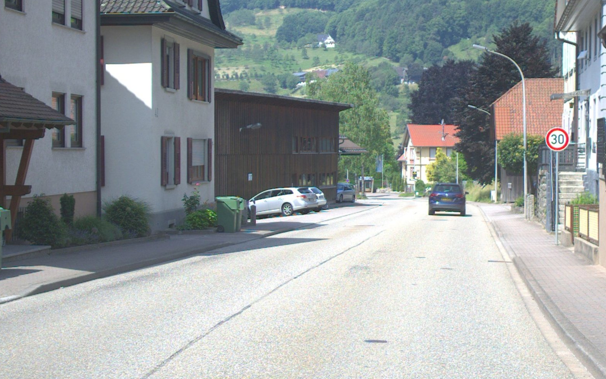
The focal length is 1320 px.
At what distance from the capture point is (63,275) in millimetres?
21076

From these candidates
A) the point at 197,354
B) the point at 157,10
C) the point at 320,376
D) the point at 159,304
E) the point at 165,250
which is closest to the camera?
the point at 320,376

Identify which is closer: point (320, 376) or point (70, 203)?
point (320, 376)

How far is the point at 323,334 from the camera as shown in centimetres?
1354

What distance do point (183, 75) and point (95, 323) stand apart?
27725mm

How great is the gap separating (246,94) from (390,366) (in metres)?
62.7

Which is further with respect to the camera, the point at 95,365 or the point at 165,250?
the point at 165,250

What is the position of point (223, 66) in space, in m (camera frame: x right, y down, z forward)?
(-2.85, -4.35, 47.10)

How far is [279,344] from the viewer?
501 inches

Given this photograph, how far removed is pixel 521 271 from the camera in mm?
24598

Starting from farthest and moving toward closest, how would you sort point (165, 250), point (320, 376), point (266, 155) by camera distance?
point (266, 155)
point (165, 250)
point (320, 376)

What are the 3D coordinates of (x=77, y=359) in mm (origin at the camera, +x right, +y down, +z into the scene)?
(-1959, 1463, 11461)

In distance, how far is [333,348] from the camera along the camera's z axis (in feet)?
40.8

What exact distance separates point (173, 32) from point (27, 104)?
16.5 meters

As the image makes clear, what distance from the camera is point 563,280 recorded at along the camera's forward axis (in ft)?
66.9

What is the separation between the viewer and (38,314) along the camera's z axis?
15.8 m

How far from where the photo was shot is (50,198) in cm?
2922

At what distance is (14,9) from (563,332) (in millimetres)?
16048

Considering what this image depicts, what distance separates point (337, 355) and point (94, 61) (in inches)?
843

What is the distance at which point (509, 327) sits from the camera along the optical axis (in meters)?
14.6

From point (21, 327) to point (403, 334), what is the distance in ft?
13.6

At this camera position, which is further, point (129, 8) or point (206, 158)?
point (206, 158)

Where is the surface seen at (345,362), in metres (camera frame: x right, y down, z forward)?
(0.37, 1.50, 11.47)
